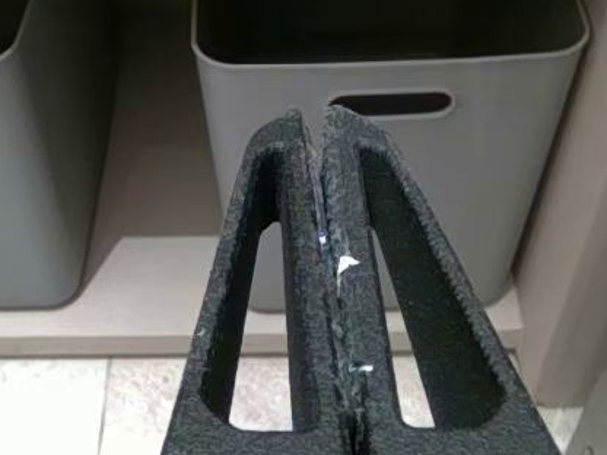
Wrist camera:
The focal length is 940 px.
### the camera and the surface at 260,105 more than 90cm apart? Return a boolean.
false

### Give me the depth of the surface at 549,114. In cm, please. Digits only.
64.9

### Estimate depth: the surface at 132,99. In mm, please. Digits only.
1003

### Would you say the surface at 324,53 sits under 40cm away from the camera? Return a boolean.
false

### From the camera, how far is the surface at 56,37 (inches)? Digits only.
28.0

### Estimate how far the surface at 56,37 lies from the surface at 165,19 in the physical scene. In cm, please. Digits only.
37.7

